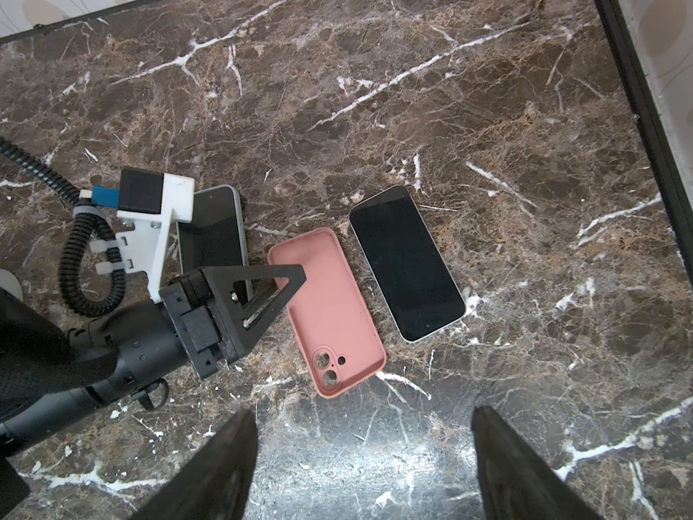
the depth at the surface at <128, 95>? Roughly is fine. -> About 15 in
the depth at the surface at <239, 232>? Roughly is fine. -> About 13 in
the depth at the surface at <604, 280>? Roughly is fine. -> About 11 in
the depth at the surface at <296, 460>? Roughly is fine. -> About 12 in
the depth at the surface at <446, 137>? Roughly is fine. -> About 12 in
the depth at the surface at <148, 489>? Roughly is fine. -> About 12 in
